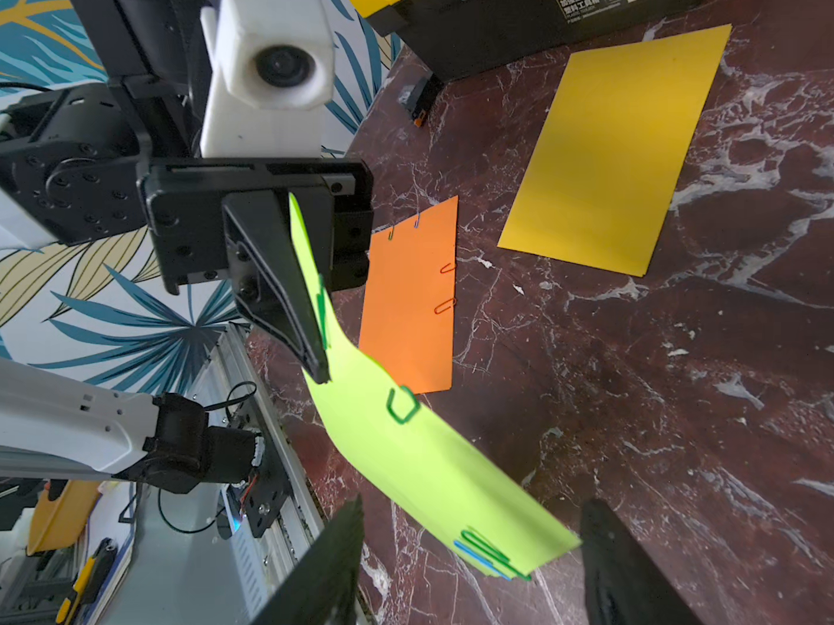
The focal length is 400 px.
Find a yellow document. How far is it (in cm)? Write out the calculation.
Location: (606, 162)
Opposite edges: (571, 261), (648, 42)
Span in the image = sqrt((648 - 571)**2 + (261 - 42)**2) = 232 px
Real span ~ 20.7 cm
Depth = focal length * real span / span in the image = 400 * 20.7 / 232 = 35.7 cm
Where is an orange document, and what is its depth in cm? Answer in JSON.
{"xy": [410, 287], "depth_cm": 46.2}
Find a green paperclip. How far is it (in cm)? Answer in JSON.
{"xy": [402, 420], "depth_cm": 11.5}
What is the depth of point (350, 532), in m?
0.084
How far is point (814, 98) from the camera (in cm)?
26.9
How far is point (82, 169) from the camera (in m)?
0.208
